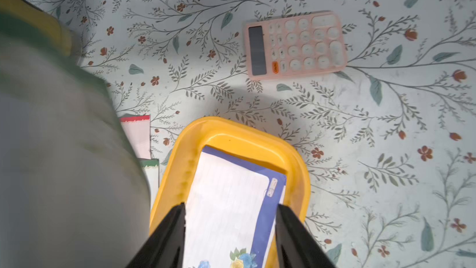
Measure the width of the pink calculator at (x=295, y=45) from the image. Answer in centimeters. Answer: 9cm
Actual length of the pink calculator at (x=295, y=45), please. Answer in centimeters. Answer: 14cm
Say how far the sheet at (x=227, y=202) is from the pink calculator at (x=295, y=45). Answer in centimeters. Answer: 23cm
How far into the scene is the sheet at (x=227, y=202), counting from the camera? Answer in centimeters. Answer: 27cm
